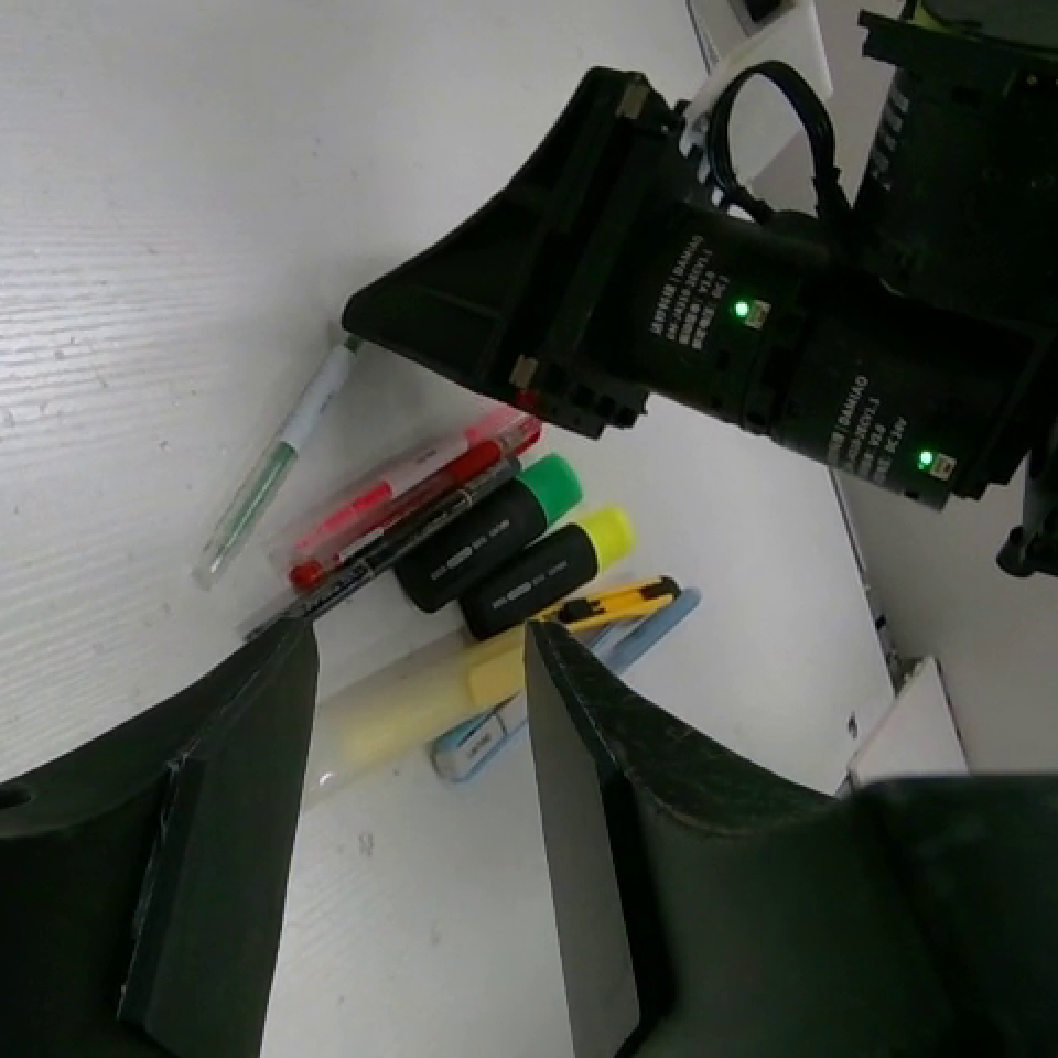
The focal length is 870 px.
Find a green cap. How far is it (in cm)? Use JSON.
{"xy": [549, 479], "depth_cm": 37.1}
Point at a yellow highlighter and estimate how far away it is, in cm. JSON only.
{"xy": [441, 684], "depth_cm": 31.3}
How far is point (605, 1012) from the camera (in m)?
0.079
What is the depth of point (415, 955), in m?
0.299
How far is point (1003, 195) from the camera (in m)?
0.173
